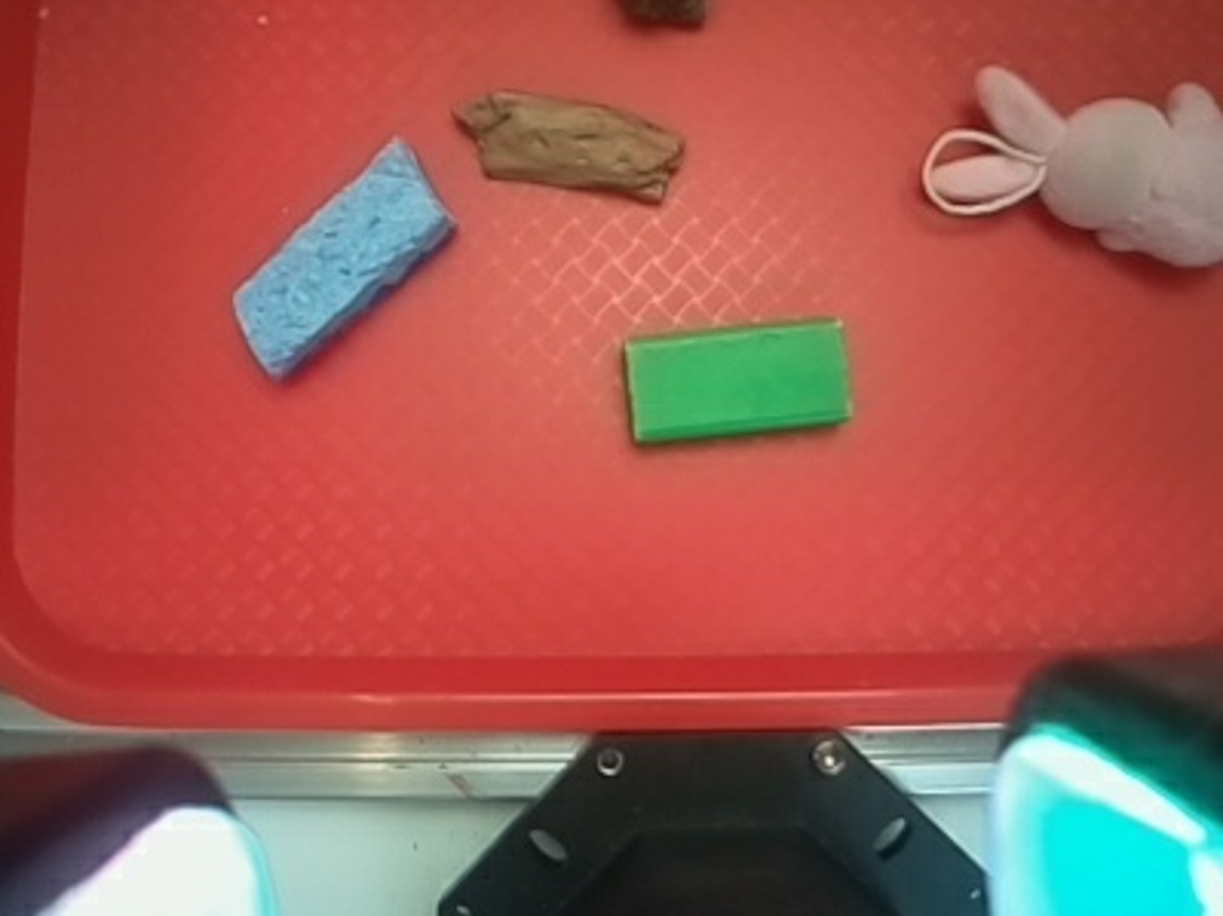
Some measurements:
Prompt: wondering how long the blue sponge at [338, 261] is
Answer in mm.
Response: 69 millimeters

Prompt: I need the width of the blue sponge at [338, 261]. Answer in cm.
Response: 3.1 centimeters

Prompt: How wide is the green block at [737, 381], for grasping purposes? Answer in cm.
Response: 3.0 centimeters

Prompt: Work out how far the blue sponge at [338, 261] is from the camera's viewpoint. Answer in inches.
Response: 11.2 inches

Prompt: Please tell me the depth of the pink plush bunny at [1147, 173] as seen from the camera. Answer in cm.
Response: 28.1 centimeters

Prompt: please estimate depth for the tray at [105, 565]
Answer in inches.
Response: 11.4 inches

